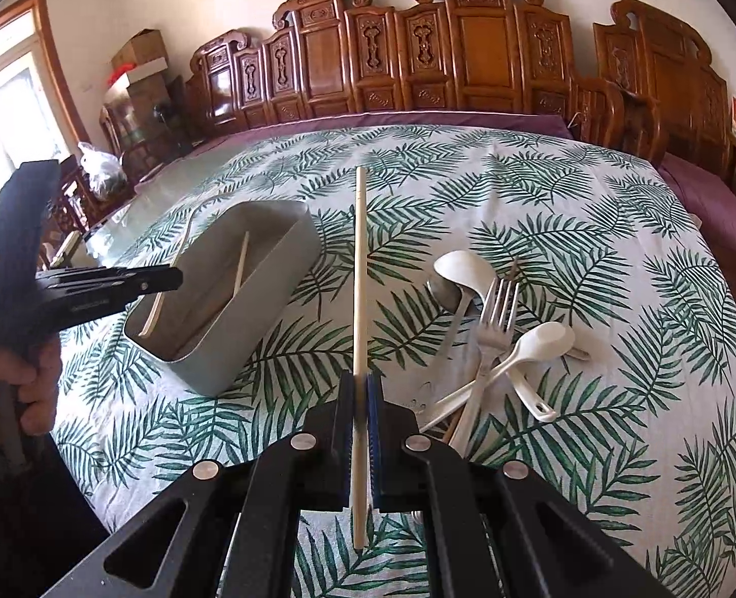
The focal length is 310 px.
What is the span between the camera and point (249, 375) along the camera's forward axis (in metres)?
0.237

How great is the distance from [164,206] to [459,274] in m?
0.662

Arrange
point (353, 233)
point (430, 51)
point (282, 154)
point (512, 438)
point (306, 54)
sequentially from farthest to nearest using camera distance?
point (306, 54) > point (430, 51) > point (282, 154) > point (353, 233) > point (512, 438)

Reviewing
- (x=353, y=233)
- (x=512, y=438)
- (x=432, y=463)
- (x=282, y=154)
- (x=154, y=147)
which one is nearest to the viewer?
(x=432, y=463)

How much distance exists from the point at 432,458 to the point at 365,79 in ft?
4.668

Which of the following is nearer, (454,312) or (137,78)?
(454,312)

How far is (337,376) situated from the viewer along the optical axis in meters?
0.225

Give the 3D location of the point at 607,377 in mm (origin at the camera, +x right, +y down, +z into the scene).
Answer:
(179, 57, 177)

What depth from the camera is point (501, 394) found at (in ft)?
0.627

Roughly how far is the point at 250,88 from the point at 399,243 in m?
1.605

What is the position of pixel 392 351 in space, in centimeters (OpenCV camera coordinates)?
(1.9, 3.9, 23.2)

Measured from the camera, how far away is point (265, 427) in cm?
20.3

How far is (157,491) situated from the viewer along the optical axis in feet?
0.554

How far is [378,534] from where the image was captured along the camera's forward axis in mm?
144

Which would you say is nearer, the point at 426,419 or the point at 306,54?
the point at 426,419

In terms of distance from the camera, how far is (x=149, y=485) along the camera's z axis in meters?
0.173

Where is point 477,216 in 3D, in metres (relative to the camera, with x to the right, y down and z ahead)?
(0.124, -0.094, 0.330)

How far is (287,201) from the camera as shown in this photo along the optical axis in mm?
321

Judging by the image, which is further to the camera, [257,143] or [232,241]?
[257,143]

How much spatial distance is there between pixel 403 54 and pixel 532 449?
1359mm

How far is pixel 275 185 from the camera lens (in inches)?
19.37

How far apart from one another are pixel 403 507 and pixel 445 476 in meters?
0.014

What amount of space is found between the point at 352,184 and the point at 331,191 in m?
0.032
